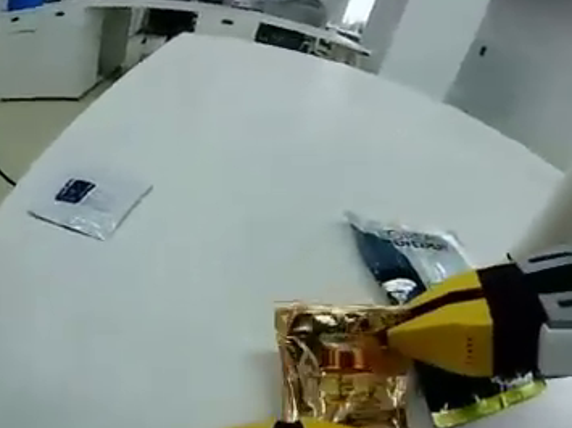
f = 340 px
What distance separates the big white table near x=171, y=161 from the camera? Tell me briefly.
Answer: The range from the camera to the big white table near x=171, y=161 is 0.246 m.
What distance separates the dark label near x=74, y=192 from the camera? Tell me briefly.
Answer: The range from the camera to the dark label near x=74, y=192 is 0.190 m.
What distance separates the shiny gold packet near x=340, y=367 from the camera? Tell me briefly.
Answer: The range from the camera to the shiny gold packet near x=340, y=367 is 0.121 m.
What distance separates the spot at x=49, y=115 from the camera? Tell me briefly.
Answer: The range from the camera to the spot at x=49, y=115 is 1.788 m.
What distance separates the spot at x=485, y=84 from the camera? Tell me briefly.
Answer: The range from the camera to the spot at x=485, y=84 is 2.669 m.
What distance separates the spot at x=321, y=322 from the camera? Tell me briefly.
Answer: The range from the camera to the spot at x=321, y=322 is 0.131 m.
